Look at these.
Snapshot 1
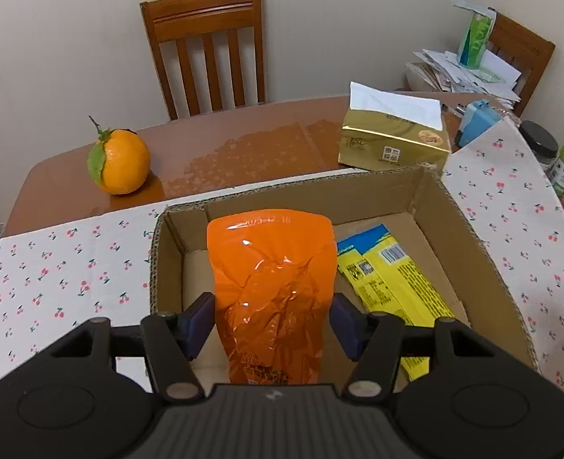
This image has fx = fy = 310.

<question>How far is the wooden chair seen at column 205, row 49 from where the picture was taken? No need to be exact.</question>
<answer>0.88 m.</answer>
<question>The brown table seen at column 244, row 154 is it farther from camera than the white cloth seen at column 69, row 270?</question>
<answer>Yes.</answer>
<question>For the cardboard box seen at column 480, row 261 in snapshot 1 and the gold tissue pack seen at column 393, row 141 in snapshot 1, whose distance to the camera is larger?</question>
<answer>The gold tissue pack.</answer>
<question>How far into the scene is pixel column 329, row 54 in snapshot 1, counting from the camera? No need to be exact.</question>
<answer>1.03 m.</answer>
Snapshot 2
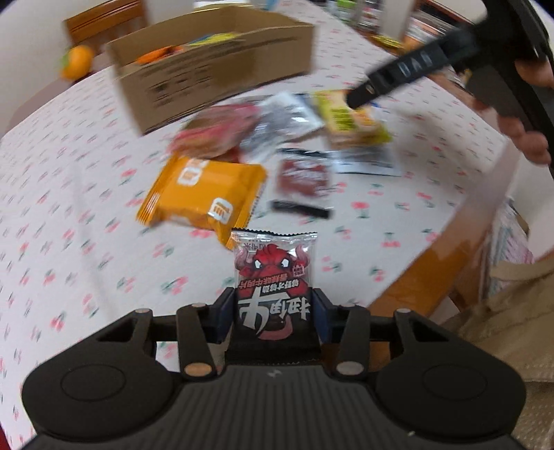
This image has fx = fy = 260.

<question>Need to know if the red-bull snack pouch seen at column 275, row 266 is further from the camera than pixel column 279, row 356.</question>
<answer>Yes.</answer>
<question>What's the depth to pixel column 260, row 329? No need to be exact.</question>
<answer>0.12 m.</answer>
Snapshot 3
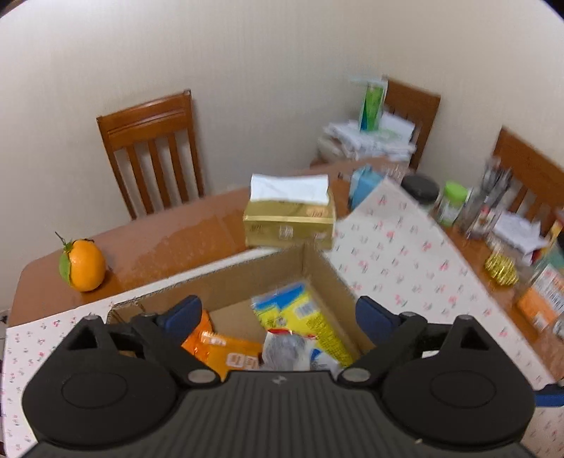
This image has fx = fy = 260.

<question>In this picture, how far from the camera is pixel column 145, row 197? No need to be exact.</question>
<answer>0.99 m.</answer>
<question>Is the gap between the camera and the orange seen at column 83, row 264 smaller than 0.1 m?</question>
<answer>No.</answer>
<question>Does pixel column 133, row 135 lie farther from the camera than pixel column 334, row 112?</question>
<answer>No.</answer>
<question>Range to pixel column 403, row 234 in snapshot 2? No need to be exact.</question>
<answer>0.19 m.</answer>
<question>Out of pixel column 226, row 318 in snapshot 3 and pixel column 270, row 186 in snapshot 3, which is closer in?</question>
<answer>Pixel column 226, row 318 in snapshot 3.</answer>
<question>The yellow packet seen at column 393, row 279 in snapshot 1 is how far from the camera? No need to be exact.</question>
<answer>0.25 m.</answer>
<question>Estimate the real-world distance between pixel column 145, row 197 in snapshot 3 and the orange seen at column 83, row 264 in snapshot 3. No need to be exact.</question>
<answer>0.76 m.</answer>
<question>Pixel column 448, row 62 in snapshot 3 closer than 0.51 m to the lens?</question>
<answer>No.</answer>
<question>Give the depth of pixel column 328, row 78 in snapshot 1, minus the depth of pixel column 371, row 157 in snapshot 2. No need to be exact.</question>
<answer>0.88 m.</answer>
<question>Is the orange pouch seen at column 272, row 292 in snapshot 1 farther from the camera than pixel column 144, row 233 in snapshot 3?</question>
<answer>No.</answer>
